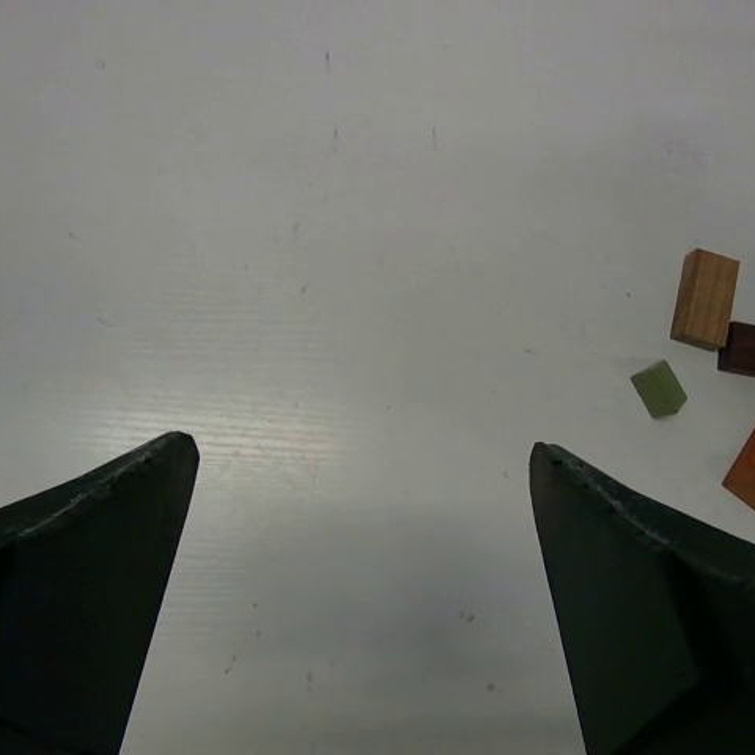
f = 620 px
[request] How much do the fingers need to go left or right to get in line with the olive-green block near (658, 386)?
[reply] Right by 172 millimeters.
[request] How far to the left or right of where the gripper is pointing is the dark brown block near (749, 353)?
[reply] Right by 232 millimeters.
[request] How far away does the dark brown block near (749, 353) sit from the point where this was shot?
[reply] Around 381 millimeters.
